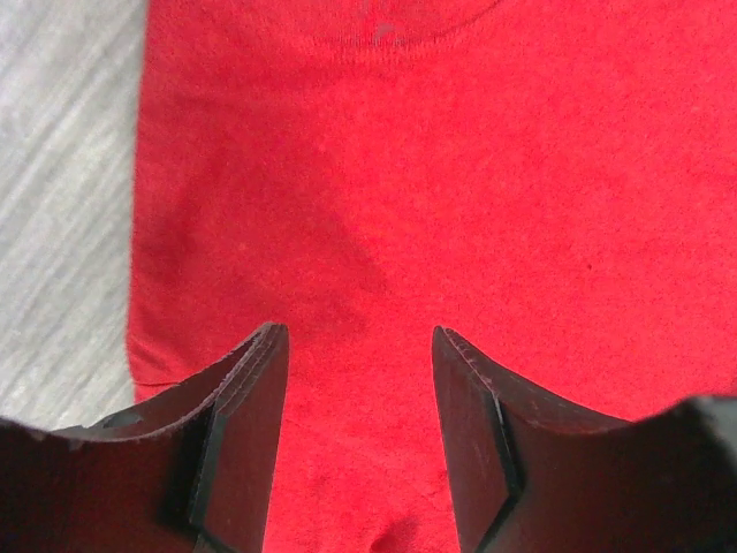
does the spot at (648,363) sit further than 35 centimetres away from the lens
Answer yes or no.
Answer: No
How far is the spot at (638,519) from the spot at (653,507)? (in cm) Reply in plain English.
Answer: The distance is about 0.3 centimetres.
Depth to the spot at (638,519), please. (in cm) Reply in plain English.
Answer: The camera is 4.4 centimetres from the spot at (638,519).
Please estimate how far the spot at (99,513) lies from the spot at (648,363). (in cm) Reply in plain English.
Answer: ~24.0 centimetres
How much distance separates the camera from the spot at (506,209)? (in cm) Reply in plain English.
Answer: It's 19.0 centimetres away.
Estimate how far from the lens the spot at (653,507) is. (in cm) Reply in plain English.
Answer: I'd say 4.2 centimetres.
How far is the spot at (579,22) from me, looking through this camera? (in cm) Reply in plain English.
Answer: Roughly 17.2 centimetres from the viewpoint.
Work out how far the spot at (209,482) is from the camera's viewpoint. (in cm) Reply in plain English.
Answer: The depth is 7.4 centimetres.
